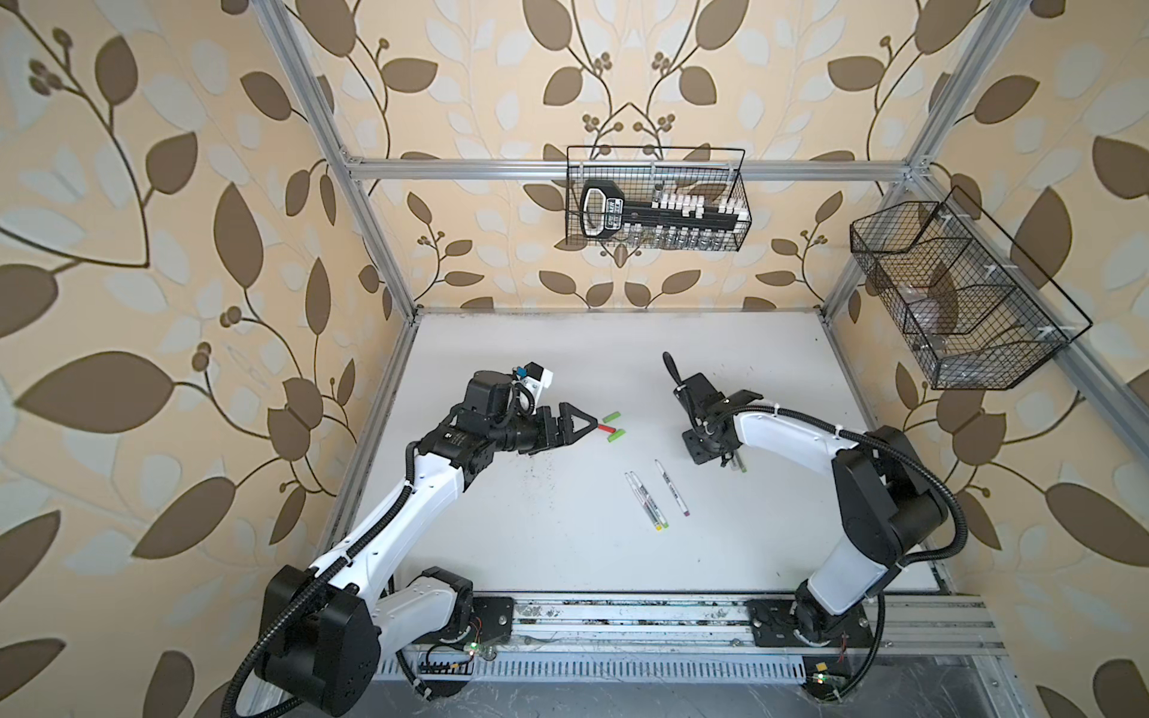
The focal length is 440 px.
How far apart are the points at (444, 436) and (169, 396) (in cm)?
36.3
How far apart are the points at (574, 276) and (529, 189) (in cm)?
26.7
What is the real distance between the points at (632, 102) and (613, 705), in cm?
105.6
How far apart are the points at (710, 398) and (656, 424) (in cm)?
27.3
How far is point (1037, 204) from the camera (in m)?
0.684
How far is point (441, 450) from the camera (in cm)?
57.1
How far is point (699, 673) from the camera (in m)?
0.706
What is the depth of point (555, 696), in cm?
68.9
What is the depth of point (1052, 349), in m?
0.618
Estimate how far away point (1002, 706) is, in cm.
67.5
